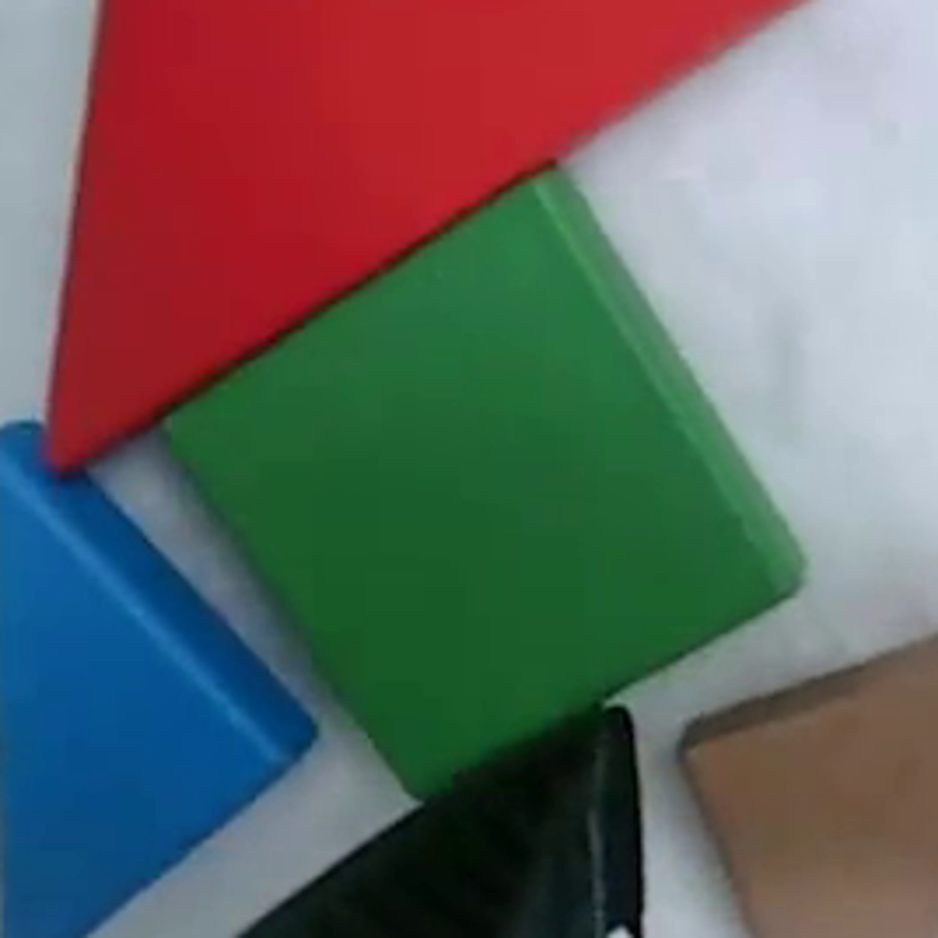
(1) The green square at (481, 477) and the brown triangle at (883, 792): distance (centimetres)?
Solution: Just about 4.0 centimetres.
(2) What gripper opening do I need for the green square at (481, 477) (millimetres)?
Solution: 38 millimetres, roughly.
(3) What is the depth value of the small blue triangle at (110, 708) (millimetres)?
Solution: It's about 130 millimetres away.
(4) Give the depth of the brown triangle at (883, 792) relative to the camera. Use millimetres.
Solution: The brown triangle at (883, 792) sits about 124 millimetres away.
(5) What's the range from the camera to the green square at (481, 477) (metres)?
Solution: Looks like 0.122 metres.
